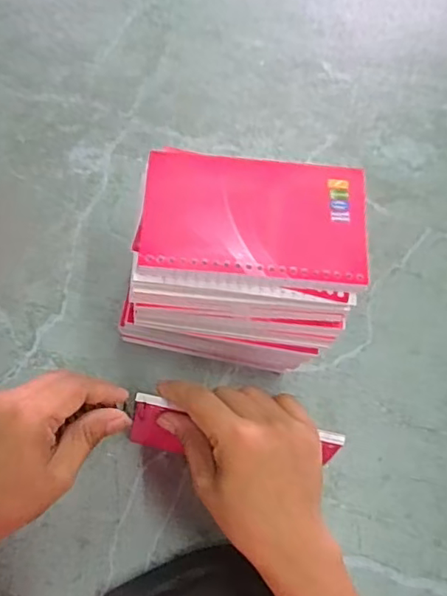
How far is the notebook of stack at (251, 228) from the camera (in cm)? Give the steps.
Edge pixels: (141, 210), (367, 234)
Real size ≈ 13.5 cm
Size in pixels = √((367 − 141)² + (234 − 210)²) = 227 px
Focal length ≈ 570 px
Distance = focal length × real size / size in pixels = 570 × 13.5 / 227 = 33.9 cm
